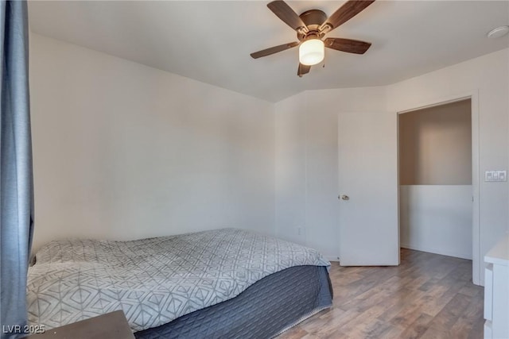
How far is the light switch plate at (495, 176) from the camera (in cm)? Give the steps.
Edge pixels: (484, 176), (507, 176)
Physical span ~ 22.4 cm
Span in the image = 507 - 484 = 23 px
Focal length ~ 240 px
Distance = focal length * physical span / span in the image = 240 * 22.4 / 23 = 233.7 cm
